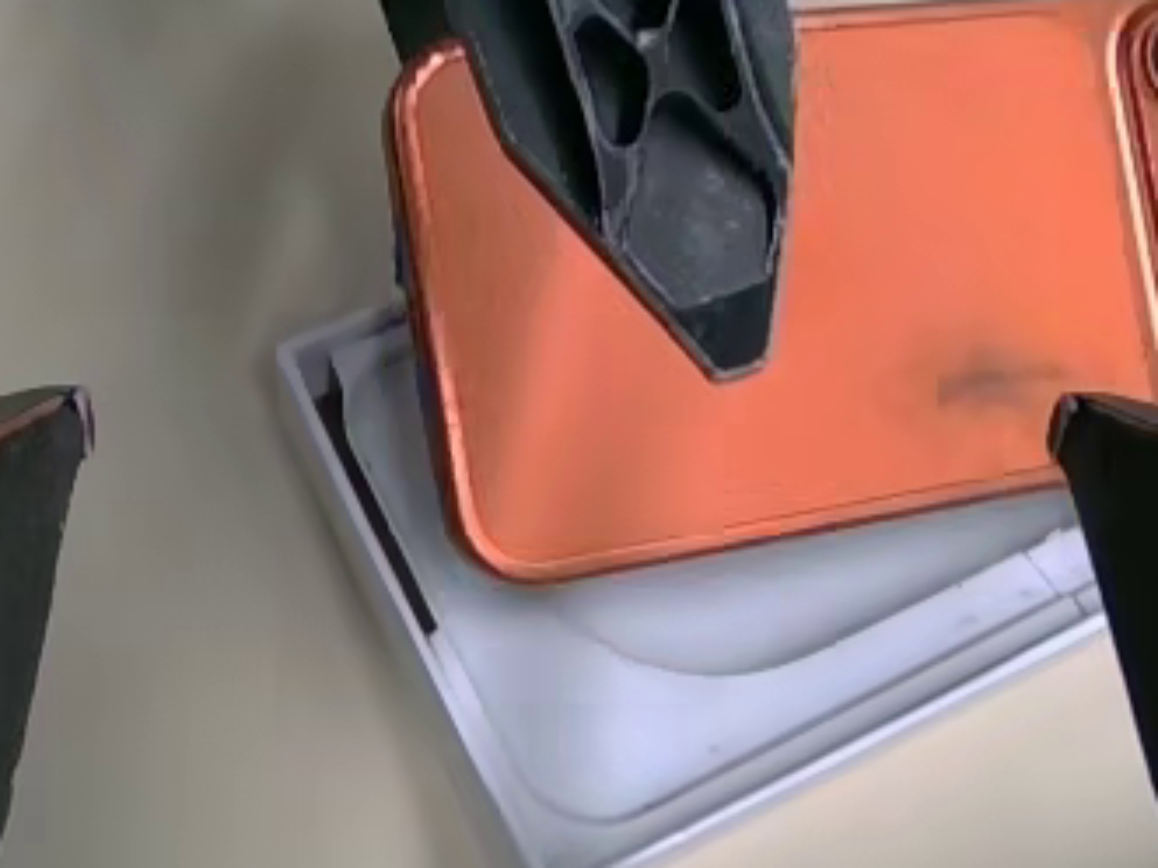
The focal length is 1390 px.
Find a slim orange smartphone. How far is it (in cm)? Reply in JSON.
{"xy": [1054, 190], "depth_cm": 21.5}
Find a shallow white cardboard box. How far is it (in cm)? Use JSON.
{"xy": [620, 715], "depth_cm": 20.6}
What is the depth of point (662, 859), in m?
0.195
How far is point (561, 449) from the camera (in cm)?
19.4
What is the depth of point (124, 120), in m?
0.271
